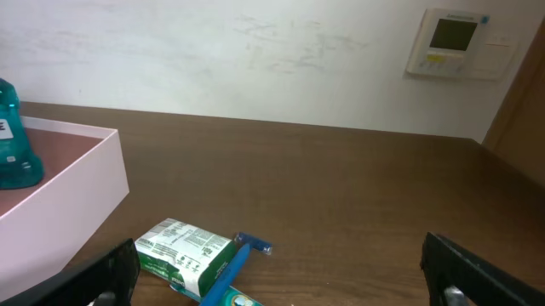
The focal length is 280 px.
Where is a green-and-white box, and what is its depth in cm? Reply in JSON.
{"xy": [186, 254], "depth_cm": 24.8}
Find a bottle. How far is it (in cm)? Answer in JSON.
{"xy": [21, 167], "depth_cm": 33.7}
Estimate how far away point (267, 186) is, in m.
0.413
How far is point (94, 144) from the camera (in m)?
0.317
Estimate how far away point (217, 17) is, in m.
0.521
